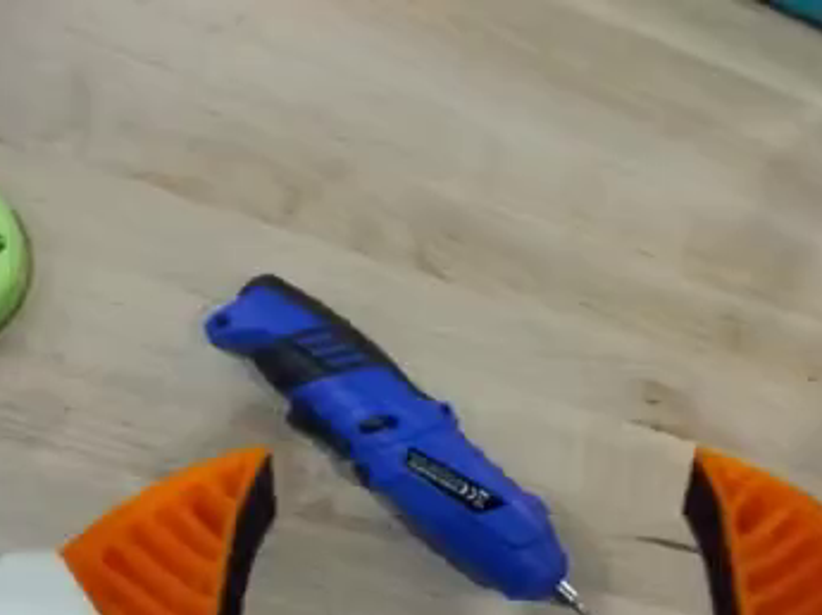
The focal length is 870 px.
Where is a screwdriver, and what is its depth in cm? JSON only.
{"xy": [387, 442], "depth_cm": 38.5}
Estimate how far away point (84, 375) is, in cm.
39.9
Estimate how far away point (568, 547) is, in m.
0.45
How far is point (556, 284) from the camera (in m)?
0.46
